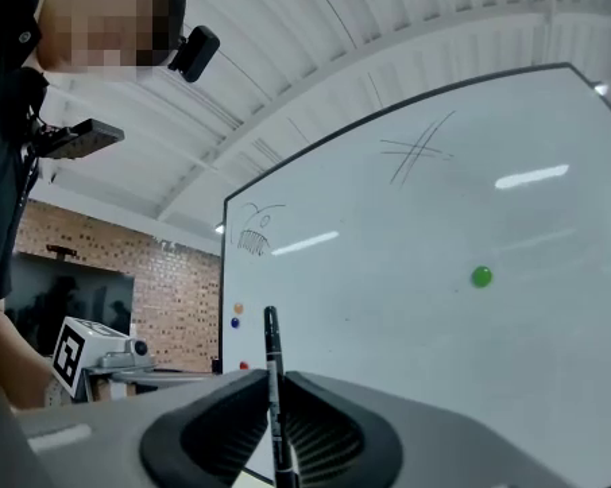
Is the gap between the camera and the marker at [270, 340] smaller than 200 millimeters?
Yes
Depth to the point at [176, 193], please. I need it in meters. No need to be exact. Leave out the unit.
1.89
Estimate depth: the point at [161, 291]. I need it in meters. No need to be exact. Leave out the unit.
1.89
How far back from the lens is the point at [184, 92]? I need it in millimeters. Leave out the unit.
1193
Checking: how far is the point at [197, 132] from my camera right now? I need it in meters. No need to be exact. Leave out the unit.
1.51
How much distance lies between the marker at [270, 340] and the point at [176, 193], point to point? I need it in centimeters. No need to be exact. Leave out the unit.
231
